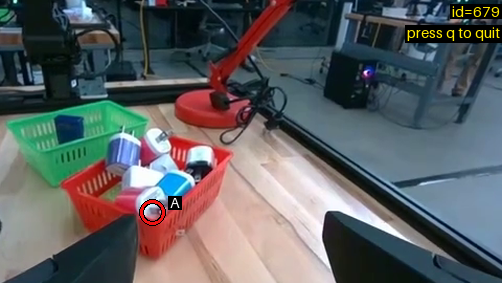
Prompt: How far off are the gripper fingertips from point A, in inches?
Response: 7.4 in

